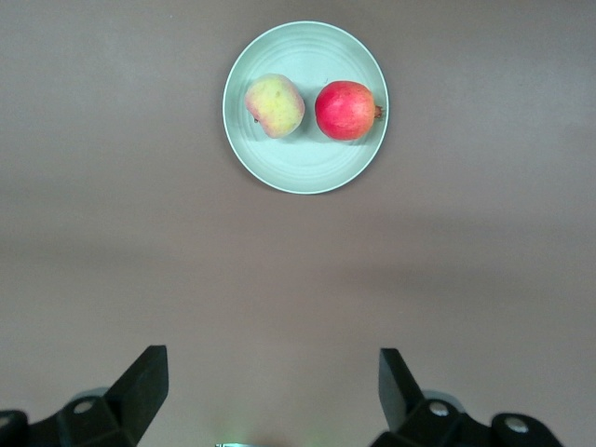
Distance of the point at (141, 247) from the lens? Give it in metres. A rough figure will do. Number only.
0.56
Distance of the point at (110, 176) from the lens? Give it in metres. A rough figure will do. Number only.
0.53
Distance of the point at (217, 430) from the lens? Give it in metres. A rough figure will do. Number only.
0.66
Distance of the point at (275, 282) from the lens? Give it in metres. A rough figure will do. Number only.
0.58
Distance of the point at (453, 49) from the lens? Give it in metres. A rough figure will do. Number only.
0.49
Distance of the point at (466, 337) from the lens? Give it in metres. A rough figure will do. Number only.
0.61
